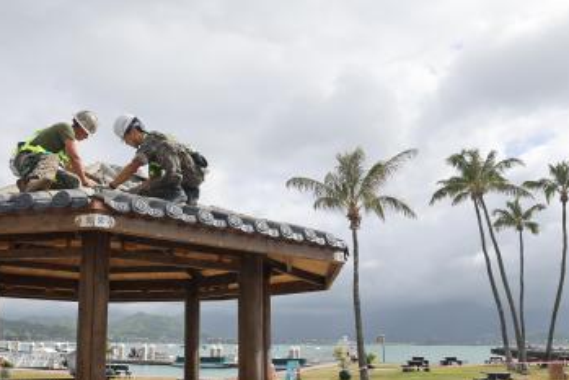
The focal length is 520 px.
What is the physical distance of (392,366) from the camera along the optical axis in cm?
4571

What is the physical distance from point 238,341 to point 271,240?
139 cm

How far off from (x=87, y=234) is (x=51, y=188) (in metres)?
1.11

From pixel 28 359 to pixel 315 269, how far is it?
44740 mm

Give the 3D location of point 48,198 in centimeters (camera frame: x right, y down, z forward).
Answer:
(-220, 8, 453)

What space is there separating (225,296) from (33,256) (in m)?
4.71

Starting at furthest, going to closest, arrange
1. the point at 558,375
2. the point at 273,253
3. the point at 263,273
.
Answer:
the point at 558,375
the point at 263,273
the point at 273,253

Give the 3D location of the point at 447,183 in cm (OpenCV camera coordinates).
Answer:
(1227, -19, 4360)

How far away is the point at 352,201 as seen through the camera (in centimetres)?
3050

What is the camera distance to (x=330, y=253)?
690 centimetres

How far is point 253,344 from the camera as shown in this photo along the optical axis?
6.41 meters

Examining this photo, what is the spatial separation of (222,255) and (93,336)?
2173mm

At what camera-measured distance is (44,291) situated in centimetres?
967

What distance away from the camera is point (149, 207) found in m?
4.79

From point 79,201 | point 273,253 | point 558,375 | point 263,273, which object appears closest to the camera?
point 79,201

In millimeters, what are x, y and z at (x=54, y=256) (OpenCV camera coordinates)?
(-2551, 740, 5352)

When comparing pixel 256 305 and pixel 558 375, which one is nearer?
pixel 256 305

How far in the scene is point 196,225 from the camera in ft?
17.2

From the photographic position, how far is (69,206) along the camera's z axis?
4.49 metres

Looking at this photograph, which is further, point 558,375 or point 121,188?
point 558,375

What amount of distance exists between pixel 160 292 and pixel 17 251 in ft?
16.8

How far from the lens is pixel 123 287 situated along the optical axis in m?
10.2
